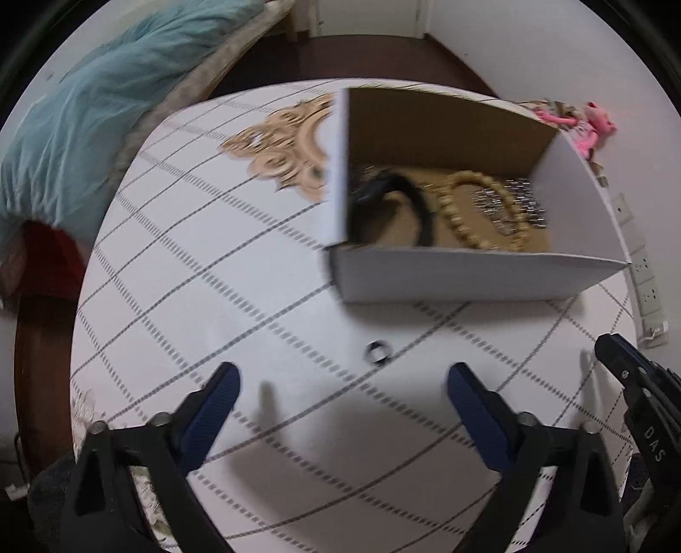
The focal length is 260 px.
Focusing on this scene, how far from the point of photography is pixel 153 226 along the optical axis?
181mm

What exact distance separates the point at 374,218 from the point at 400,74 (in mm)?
1439

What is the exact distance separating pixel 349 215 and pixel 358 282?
4.8 cm

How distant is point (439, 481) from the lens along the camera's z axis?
0.115m

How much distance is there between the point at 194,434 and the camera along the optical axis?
2.61 inches

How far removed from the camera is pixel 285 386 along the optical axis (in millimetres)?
139

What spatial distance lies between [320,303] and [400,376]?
0.063m

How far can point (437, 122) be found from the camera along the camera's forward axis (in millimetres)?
148

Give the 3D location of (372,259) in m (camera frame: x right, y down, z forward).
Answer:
(0.011, -0.011, 0.095)

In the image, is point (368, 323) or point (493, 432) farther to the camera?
point (368, 323)

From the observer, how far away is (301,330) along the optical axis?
15.0cm

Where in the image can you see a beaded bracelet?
(481, 212)

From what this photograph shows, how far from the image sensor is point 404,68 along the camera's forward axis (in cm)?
107.1

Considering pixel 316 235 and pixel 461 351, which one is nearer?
pixel 461 351

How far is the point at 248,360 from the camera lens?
0.472ft

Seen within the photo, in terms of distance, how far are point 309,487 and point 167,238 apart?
0.682ft

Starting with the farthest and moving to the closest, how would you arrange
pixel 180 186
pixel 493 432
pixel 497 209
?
pixel 180 186 → pixel 497 209 → pixel 493 432

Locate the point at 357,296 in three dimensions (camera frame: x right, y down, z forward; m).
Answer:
(0.008, 0.004, 0.140)

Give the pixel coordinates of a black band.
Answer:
(396, 191)
